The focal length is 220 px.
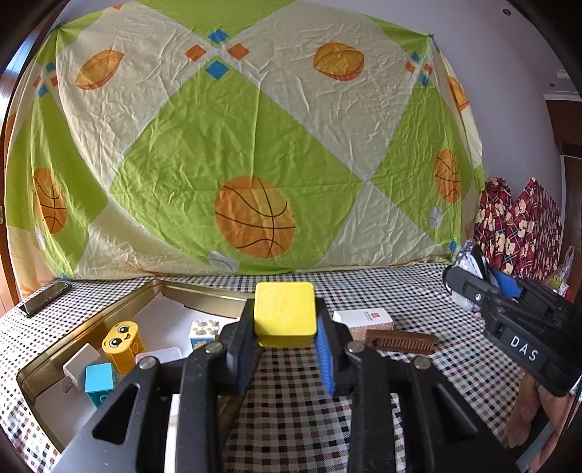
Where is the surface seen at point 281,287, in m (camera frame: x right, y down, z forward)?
(-0.001, 0.019, 0.112)

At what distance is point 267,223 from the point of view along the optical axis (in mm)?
423

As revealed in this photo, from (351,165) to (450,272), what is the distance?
351mm

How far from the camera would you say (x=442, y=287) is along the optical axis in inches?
16.08

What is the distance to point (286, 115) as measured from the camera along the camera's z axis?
37.7 cm

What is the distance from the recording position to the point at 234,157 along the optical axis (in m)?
0.376

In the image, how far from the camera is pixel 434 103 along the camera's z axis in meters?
0.434

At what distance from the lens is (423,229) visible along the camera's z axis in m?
0.512

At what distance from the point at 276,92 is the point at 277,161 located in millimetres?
148

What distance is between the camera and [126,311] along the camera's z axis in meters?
0.249

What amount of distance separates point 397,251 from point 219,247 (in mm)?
421

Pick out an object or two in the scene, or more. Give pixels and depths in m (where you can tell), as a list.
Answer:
- white box (364, 317): 0.281 m
- yellow block (284, 309): 0.105 m
- gold tin (47, 358)
- checked tablecloth (418, 302): 0.358 m
- blue block (99, 378)
- white studded brick (204, 329): 0.218 m

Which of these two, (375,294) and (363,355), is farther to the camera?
(375,294)

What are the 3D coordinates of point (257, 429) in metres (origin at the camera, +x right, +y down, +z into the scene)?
(-0.023, 0.154, 0.143)

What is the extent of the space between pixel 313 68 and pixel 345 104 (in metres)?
0.108

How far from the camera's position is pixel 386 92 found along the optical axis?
15.90 inches

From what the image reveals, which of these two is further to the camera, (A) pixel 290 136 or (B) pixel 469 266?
(A) pixel 290 136

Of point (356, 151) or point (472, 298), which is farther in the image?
point (356, 151)
